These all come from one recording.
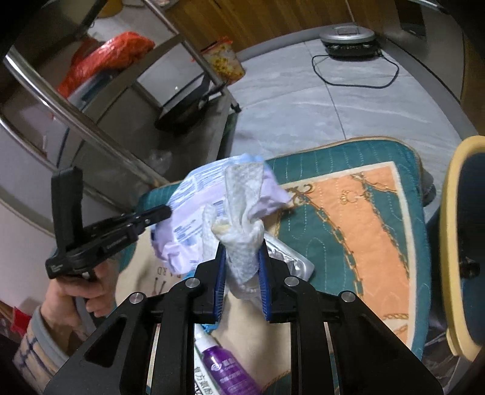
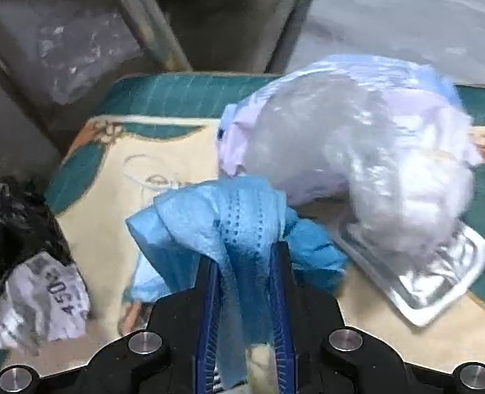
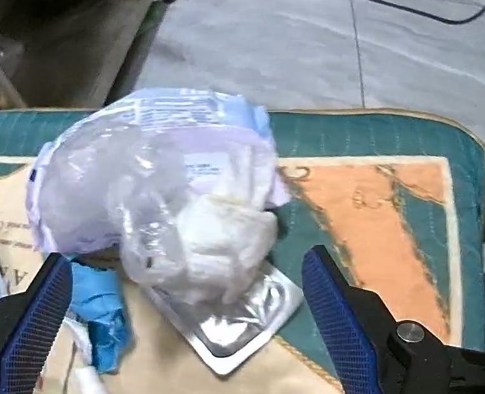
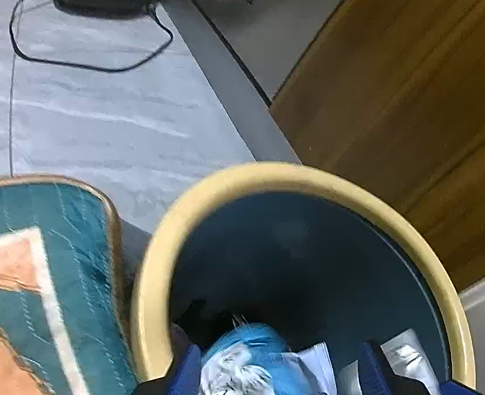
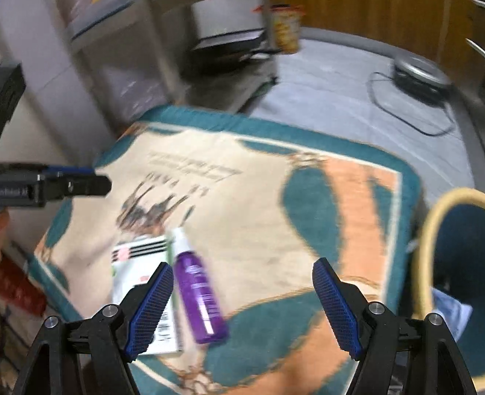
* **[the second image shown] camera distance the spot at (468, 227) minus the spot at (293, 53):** -499 mm
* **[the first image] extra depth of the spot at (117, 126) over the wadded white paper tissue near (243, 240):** 516 mm
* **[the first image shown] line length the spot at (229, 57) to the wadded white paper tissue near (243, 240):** 1186 mm
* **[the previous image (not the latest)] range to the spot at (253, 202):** 260 mm
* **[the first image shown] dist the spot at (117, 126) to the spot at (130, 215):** 636 mm
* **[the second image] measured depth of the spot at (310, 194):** 251 mm
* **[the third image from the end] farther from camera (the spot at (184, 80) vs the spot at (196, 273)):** the spot at (184, 80)
